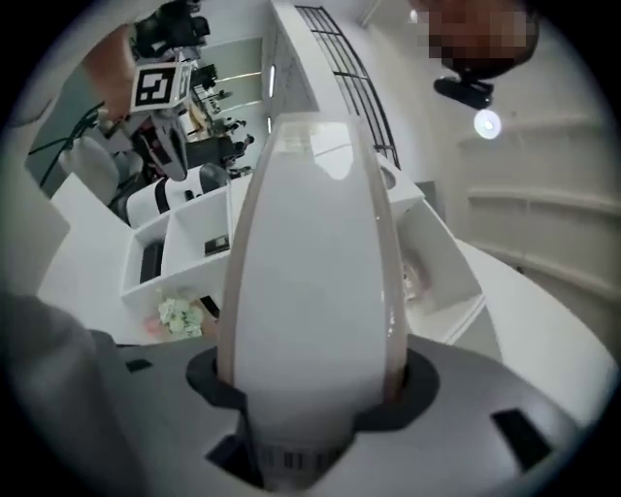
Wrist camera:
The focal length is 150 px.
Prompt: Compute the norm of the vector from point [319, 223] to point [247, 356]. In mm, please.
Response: I get 78 millimeters.

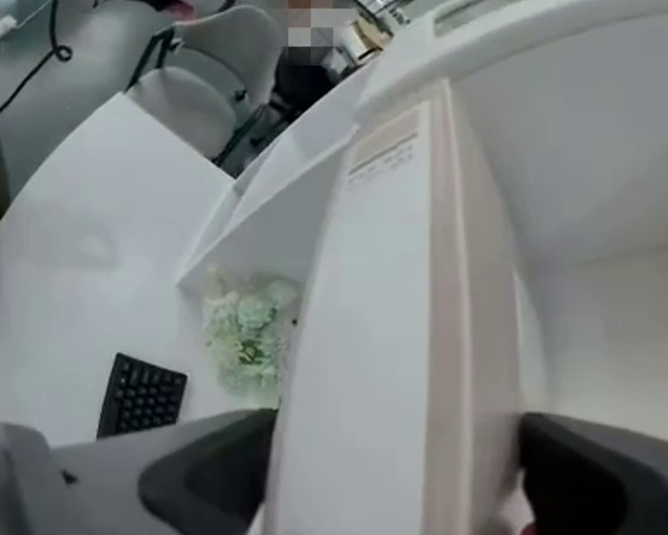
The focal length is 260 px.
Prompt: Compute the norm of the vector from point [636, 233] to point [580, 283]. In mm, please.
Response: I get 75 millimeters.

